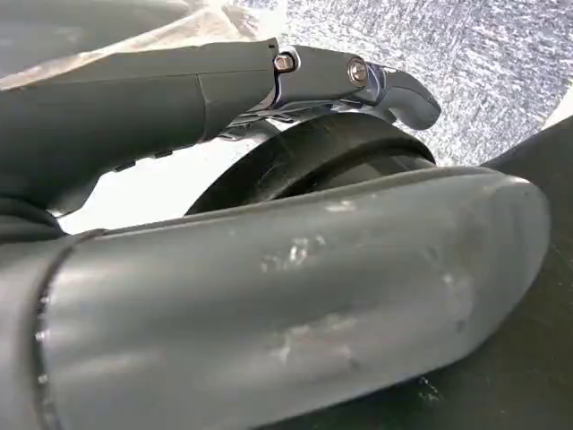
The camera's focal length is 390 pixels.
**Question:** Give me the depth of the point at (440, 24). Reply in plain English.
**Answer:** Along the camera's viewing axis, the point at (440, 24) is 51.0 cm out.

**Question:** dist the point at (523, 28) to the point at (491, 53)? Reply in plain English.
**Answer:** Going straight from the point at (523, 28) to the point at (491, 53) covers 4.2 cm.

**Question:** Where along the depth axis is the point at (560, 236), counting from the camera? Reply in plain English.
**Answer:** The point at (560, 236) lies at roughly 6.3 cm from the camera.

